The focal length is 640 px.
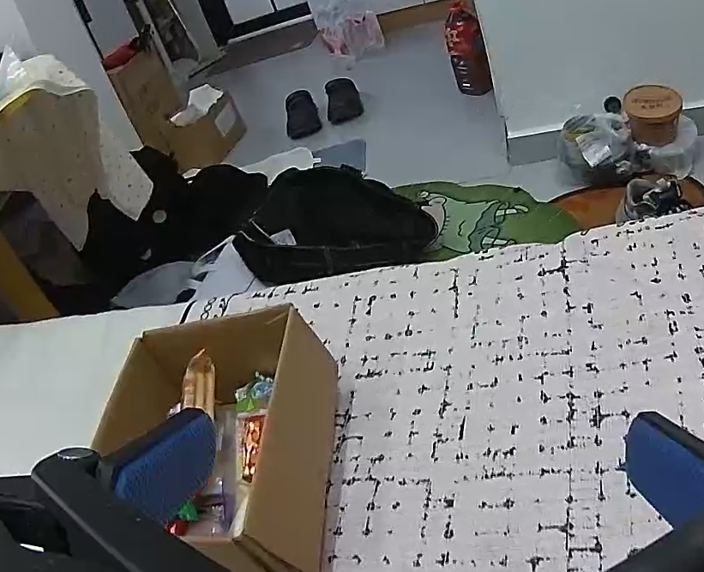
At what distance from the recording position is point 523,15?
1.300m

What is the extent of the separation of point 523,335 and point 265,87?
7.309ft

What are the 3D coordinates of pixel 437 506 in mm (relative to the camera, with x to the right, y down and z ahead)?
(56, 151, 419)

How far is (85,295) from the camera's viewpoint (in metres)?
1.553

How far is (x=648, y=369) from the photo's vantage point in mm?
424

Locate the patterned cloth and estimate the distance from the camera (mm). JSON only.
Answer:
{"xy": [616, 346], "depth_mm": 451}

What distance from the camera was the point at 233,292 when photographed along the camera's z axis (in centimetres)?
125.4

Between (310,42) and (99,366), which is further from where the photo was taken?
(310,42)

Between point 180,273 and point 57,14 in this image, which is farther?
point 57,14

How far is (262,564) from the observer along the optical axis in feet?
1.165

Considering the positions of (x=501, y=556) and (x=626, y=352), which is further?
(x=626, y=352)

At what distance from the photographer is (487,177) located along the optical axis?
59.59 inches

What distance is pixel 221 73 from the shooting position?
113.64 inches

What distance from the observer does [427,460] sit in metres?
0.449

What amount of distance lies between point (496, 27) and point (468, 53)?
401 millimetres

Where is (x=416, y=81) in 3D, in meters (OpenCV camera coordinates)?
(0.205, -0.672, 2.033)

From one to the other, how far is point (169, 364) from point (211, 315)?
0.140m

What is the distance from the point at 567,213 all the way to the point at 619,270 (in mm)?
830
